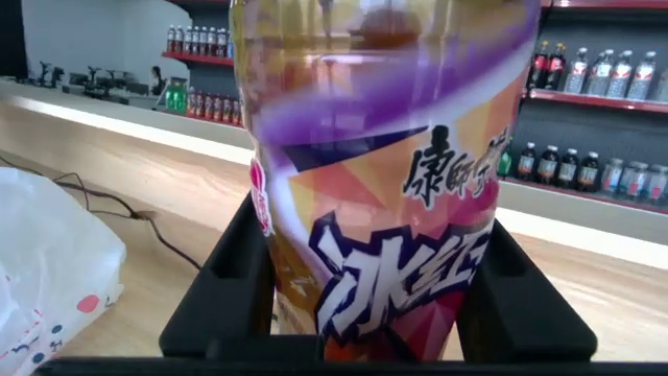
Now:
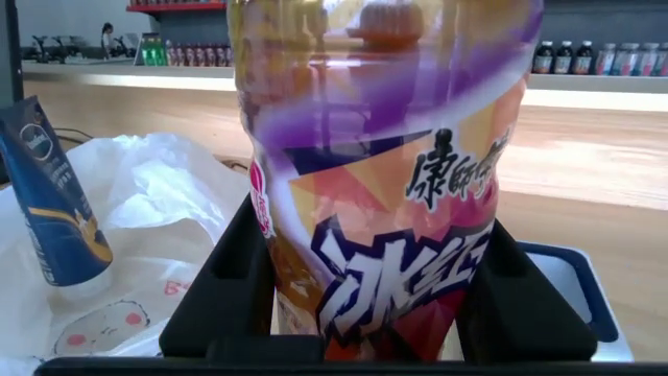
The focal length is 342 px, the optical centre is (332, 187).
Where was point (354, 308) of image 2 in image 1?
moved
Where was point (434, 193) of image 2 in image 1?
on the gripper
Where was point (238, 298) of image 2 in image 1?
on the gripper
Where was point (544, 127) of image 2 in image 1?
hidden
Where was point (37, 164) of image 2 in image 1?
out of view
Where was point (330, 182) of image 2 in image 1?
moved
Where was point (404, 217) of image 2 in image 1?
moved
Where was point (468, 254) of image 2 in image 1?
on the gripper
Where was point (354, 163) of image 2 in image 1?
moved
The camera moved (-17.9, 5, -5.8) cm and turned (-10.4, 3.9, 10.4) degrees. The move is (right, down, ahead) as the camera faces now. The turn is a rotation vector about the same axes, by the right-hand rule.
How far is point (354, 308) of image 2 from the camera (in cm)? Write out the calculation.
Match in image 1: it moved, so can't triangulate
Estimated depth ≈ 7.8 cm
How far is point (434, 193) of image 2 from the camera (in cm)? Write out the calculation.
Match in image 1: it moves with the camera, so can't triangulate
Estimated depth ≈ 6.6 cm
